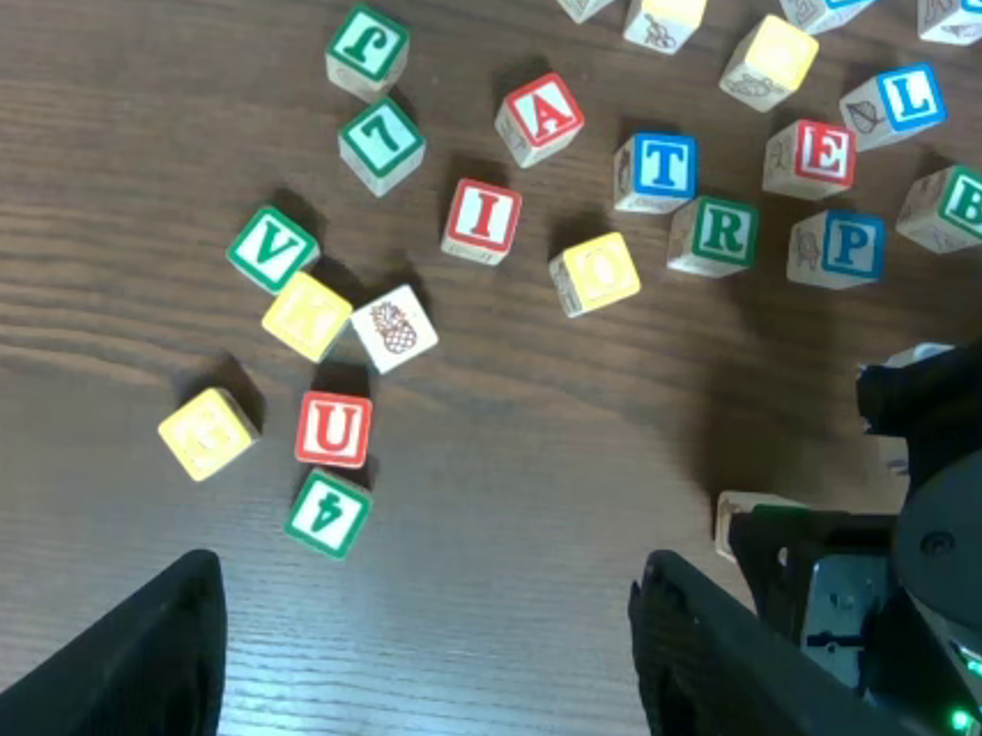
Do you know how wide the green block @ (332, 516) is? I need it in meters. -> 0.030 m.
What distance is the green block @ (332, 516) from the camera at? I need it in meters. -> 0.326 m.
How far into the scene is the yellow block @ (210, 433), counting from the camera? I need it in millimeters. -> 325 mm.
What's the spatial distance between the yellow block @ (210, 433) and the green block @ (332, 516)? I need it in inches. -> 2.5 in.
